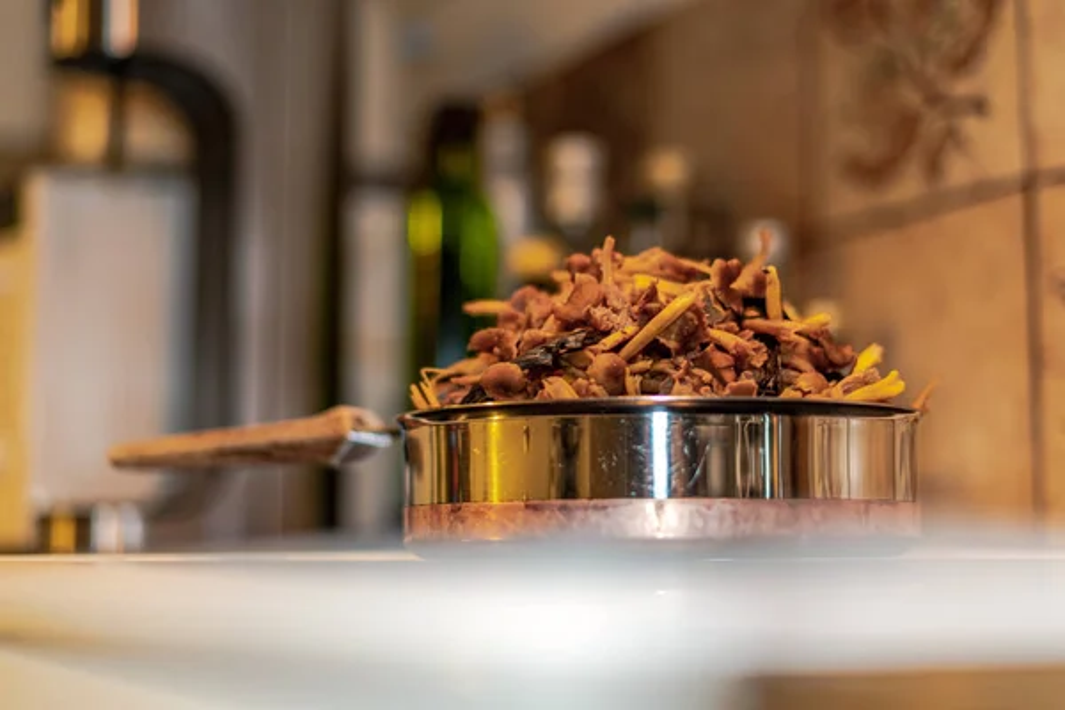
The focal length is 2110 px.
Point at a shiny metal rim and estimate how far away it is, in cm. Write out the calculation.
Position in the image: (662, 407)
Endpoints: (400, 418), (915, 410)
Size in the image = sqrt((915 - 400)^2 + (418 - 410)^2) = 515 px
Real size: about 18.3 cm
Distance from the camera = focal length * real size / size in the image = 2110 * 18.3 / 515 = 75.0 cm
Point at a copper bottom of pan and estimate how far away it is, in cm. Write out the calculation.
Position in the image: (664, 524)
Endpoints: (409, 524), (920, 524)
Size in the image = 920 - 409 = 511 px
Real size: about 18.2 cm
Distance from the camera = focal length * real size / size in the image = 2110 * 18.2 / 511 = 75.2 cm
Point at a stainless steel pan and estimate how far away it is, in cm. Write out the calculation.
Position in the image: (607, 469)
Endpoints: (110, 455), (913, 476)
Size in the image = sqrt((913 - 110)^2 + (476 - 455)^2) = 803 px
Real size: about 28.7 cm
Distance from the camera = focal length * real size / size in the image = 2110 * 28.7 / 803 = 75.4 cm
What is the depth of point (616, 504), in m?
0.737
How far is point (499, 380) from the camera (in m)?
0.799
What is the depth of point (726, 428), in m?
0.739
